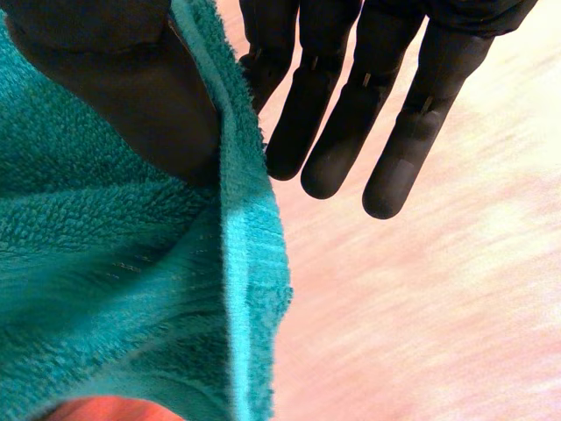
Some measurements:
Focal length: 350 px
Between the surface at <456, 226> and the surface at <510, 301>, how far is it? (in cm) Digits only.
14.4
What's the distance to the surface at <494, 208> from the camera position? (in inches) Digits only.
21.2
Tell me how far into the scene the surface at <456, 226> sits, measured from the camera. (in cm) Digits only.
54.7
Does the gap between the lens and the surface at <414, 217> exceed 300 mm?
Yes
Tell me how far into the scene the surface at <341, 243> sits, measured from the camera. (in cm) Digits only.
57.2
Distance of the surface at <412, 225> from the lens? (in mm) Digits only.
555
